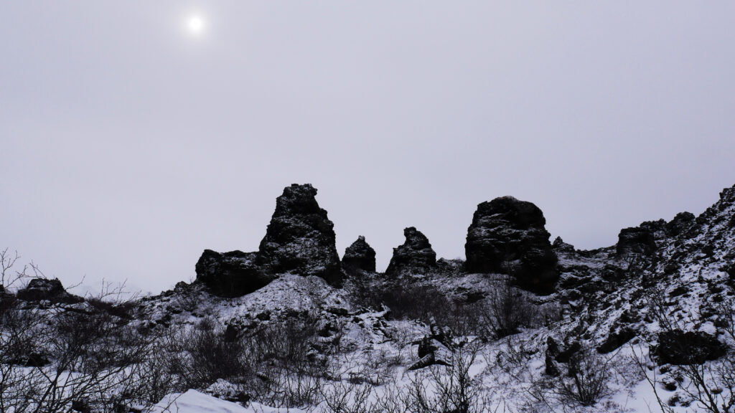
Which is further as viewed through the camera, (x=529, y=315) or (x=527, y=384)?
(x=529, y=315)

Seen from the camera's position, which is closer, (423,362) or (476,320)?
(423,362)

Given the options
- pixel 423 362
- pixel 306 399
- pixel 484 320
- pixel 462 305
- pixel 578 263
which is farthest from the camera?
pixel 578 263

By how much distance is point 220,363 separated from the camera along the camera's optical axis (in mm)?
13875

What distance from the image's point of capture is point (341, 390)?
12.1 metres

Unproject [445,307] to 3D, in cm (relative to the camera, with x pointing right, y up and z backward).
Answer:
(714, -931, -3169)

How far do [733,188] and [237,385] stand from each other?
2528 centimetres

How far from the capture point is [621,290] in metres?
15.4

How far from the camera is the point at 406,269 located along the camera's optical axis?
159 feet

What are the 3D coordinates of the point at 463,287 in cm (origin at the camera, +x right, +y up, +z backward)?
(1001, -851, -3612)

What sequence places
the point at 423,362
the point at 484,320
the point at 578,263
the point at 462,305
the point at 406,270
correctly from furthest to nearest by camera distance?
the point at 406,270 → the point at 578,263 → the point at 462,305 → the point at 484,320 → the point at 423,362

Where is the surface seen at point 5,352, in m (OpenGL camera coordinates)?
(-5.60, -2.26, -5.34)

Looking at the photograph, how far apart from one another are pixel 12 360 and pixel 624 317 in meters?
16.0

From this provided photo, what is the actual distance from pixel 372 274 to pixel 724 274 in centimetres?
4293

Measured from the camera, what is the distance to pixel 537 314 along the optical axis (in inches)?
1084

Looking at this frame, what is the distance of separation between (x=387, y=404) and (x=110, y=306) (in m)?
20.4

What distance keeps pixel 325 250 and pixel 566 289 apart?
78.3ft

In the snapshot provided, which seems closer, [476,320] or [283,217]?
[476,320]

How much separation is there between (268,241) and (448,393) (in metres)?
32.4

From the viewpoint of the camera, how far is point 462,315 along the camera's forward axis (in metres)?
29.0

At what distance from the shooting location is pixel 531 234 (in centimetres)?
3712

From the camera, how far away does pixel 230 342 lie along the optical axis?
19.2 meters

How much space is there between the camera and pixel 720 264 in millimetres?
11383
